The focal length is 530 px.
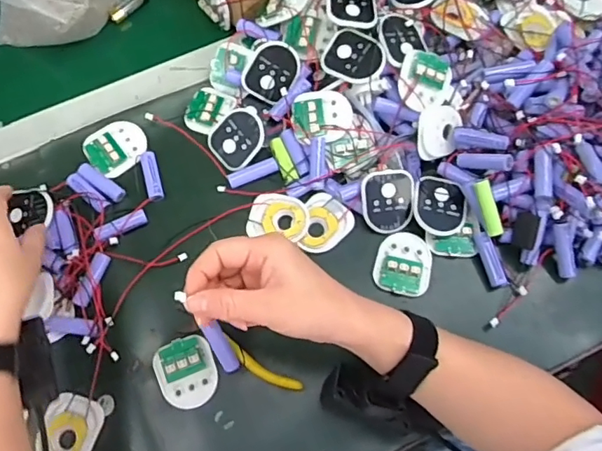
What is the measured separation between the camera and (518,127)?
1.600 ft

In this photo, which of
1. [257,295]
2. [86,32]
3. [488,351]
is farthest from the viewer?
[86,32]

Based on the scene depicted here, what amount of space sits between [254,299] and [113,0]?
0.431m

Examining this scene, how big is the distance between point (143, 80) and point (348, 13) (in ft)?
0.732

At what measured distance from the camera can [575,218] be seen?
45.9 centimetres

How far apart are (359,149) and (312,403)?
0.236 metres

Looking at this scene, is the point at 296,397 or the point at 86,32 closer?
the point at 296,397

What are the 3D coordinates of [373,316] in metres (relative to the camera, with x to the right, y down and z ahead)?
(0.049, 0.063, 0.363)

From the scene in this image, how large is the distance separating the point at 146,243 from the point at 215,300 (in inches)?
7.27

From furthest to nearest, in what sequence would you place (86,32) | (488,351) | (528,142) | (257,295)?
(86,32)
(528,142)
(488,351)
(257,295)

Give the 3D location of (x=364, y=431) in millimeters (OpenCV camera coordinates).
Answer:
(52, 170, 435)

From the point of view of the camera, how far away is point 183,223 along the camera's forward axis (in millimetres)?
503

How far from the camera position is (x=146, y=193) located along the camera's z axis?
0.502 m

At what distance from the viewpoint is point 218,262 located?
0.351m

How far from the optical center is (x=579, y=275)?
470 millimetres

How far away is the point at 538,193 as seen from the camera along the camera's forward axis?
46.4cm

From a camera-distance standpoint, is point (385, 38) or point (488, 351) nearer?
point (488, 351)

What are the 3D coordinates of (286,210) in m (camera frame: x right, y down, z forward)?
(-0.014, -0.014, 0.494)

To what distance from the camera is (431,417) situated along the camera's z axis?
41.4 centimetres

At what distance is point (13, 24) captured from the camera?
549mm

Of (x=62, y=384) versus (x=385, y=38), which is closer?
(x=62, y=384)

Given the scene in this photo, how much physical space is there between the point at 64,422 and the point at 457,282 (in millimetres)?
359

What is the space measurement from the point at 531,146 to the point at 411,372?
0.245 metres
